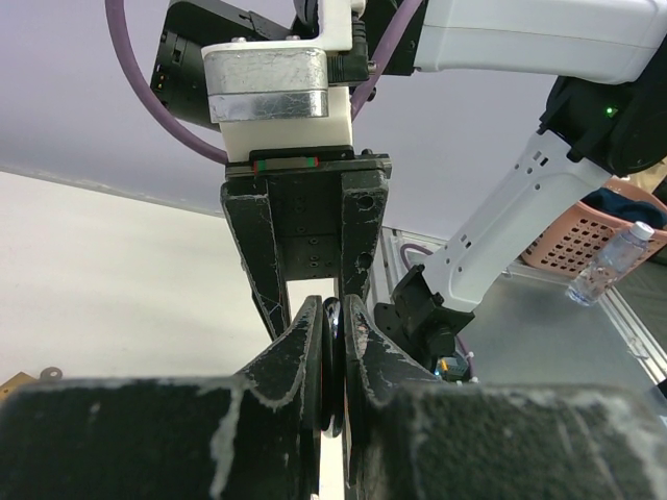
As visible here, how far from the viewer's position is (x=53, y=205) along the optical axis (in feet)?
1.894

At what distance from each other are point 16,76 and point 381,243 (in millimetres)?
623

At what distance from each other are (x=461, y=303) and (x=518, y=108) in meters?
0.387

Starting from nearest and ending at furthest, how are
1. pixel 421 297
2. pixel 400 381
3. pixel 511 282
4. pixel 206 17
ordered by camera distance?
pixel 400 381, pixel 206 17, pixel 421 297, pixel 511 282

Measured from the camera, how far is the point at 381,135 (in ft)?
2.201

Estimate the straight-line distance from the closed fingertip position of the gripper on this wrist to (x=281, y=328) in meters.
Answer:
0.074

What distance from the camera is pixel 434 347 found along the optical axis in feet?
1.476

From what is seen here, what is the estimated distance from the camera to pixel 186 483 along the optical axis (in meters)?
0.029

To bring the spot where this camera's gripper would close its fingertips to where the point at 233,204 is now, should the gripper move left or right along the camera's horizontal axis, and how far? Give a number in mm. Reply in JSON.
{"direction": "left", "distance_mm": 44}

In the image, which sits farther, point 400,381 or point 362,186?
point 362,186

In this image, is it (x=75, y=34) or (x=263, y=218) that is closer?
(x=263, y=218)

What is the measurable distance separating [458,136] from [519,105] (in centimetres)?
10.4

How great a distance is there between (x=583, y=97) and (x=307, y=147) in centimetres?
26.4

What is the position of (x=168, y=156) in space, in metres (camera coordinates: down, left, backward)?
(-0.155, 0.288, -0.679)

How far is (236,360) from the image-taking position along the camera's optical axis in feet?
1.577

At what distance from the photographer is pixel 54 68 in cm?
58.3

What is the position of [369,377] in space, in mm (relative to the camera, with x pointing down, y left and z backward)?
(24, -6, -76)

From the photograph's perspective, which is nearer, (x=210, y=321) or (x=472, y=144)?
(x=210, y=321)

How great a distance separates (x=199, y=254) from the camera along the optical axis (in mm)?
592

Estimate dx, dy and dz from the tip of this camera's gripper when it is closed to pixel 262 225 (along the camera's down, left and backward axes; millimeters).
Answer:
(-30, 33, -38)

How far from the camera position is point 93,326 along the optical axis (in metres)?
0.458

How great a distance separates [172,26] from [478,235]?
1.037 feet

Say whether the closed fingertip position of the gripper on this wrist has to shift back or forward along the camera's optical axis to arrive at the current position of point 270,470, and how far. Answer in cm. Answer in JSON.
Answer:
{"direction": "back", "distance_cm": 9.6}

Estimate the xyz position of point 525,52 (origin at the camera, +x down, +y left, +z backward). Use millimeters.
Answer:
(-127, -120, -261)

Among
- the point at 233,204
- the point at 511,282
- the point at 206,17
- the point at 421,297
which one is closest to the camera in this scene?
the point at 233,204

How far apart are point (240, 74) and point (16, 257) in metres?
0.516

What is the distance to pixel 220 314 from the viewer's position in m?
0.525
